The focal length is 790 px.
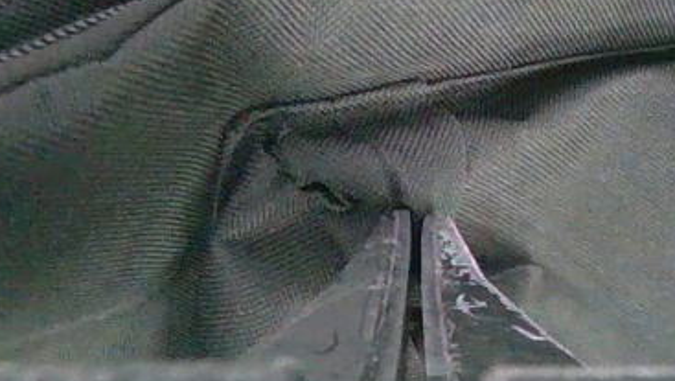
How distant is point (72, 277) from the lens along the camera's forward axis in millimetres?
166

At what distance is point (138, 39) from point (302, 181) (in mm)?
41

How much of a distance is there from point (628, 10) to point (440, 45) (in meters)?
0.045

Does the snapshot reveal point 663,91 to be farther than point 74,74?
Yes

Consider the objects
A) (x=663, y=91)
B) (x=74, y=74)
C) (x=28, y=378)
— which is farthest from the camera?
(x=663, y=91)

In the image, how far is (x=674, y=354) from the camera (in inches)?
7.48

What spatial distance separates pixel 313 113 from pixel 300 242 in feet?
0.091

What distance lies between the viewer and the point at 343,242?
0.541 ft

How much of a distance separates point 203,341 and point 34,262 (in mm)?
39

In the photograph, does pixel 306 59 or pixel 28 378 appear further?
pixel 306 59

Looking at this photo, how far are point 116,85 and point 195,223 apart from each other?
0.033m

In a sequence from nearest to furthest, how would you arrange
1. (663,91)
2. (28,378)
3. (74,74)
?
(28,378) < (74,74) < (663,91)

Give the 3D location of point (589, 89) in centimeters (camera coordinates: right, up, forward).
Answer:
(5.7, 2.3, 17.3)

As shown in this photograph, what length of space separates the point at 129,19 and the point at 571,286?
11.2 centimetres

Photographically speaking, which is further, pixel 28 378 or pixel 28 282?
pixel 28 282

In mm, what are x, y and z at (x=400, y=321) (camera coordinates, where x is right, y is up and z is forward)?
(8, -15, 95)

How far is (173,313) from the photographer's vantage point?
0.177m

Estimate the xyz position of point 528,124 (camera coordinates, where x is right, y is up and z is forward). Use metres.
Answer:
(0.043, 0.015, 0.172)

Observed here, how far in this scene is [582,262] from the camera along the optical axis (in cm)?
18.1

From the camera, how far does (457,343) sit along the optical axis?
8.4 cm

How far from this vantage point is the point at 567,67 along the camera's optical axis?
17.0cm

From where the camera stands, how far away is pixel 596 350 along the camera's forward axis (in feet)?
0.611

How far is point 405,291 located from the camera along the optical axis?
0.108m
